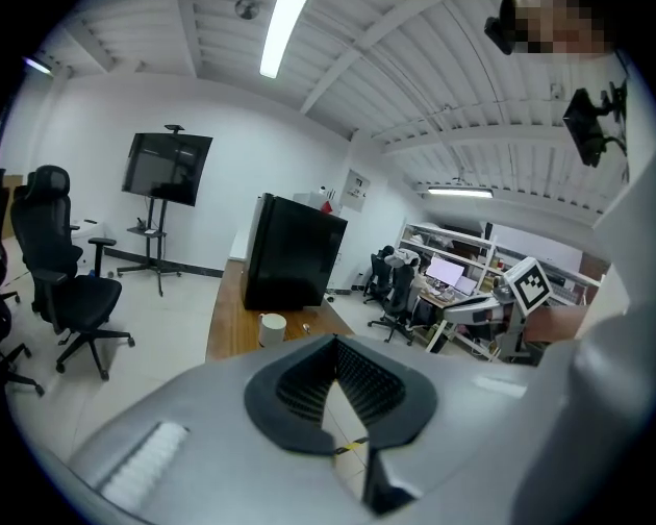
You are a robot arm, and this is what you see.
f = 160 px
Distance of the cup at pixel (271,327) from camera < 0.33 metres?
No.
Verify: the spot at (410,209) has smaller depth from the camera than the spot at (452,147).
No.
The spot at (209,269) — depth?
1.91 metres.
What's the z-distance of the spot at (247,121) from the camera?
1.52 metres.
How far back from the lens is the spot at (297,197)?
2.01 metres.
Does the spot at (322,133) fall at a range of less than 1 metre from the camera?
No.
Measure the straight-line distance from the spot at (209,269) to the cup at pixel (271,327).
2.09 metres.
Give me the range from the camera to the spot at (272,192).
2.00 metres.
